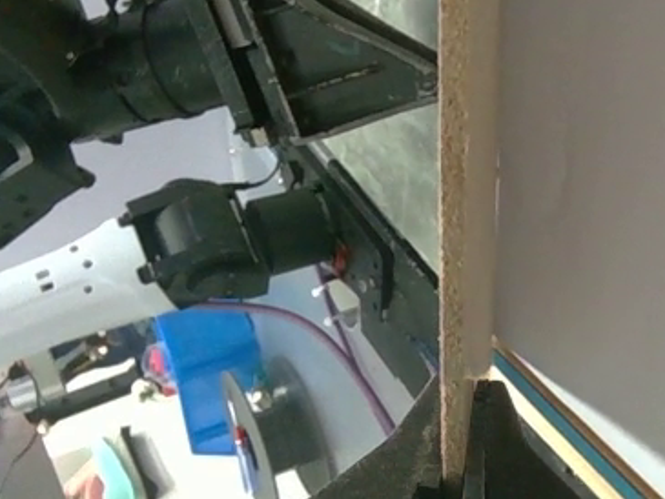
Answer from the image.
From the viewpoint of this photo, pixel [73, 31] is 41.2 cm away.
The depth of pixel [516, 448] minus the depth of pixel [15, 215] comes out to -35.6 cm.
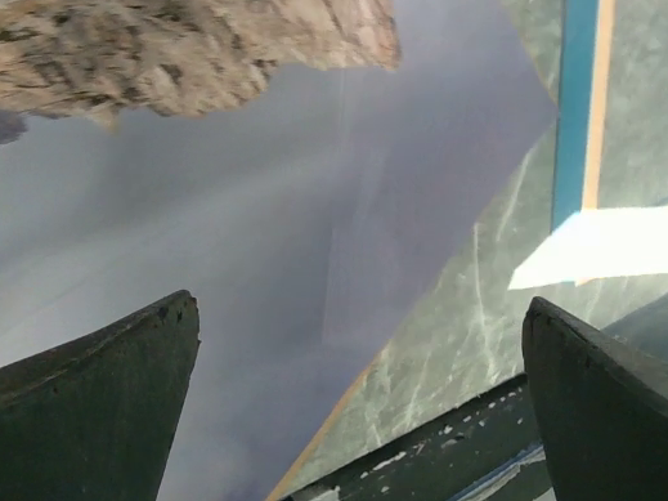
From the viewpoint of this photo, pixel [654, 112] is 36.7 cm away.
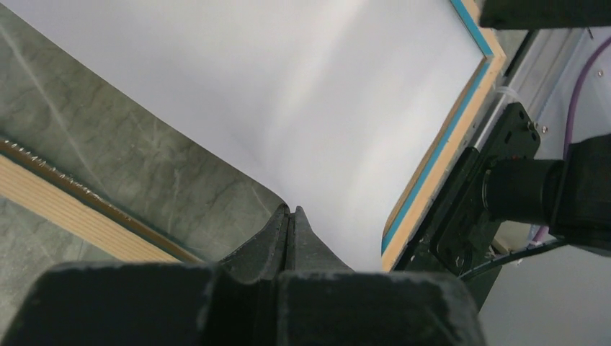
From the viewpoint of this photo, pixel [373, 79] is 25.7 cm away.
